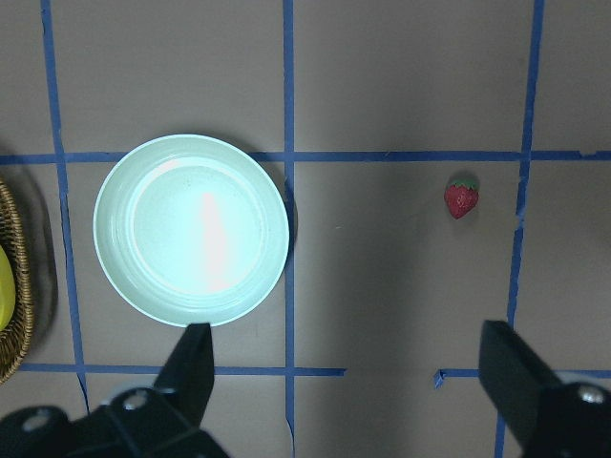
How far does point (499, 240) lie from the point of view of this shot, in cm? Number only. 46.7
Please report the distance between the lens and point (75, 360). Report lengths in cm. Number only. 50.4
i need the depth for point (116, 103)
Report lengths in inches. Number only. 17.7
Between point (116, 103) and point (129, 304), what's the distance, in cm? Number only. 21.4
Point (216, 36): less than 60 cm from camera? Yes.
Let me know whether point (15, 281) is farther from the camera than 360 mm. Yes.
